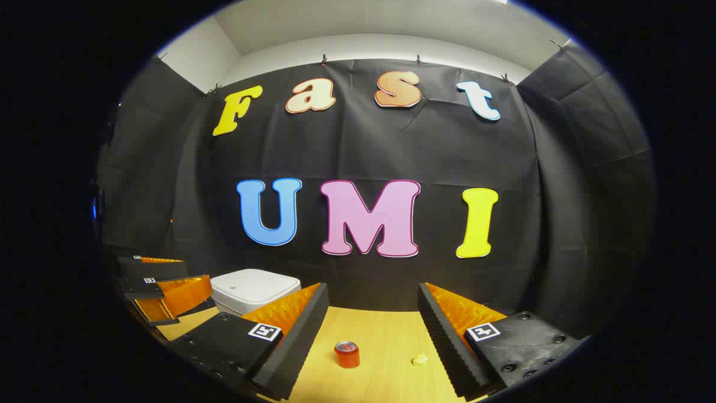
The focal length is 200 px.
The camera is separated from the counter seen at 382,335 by 512 mm.
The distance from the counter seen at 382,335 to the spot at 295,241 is 529 mm.
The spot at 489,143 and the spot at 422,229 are 509 mm apart.
